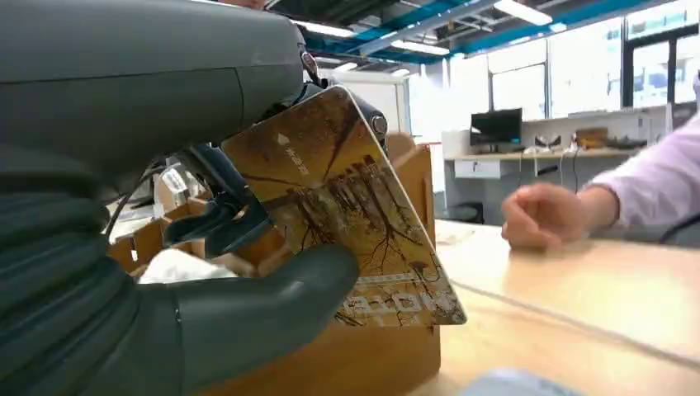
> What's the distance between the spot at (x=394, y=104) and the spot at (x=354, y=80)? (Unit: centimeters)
My estimate is 9.2 cm.
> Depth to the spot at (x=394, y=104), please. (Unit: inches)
Looks like 24.9 in.
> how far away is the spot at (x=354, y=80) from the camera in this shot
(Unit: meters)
0.579 m from the camera.
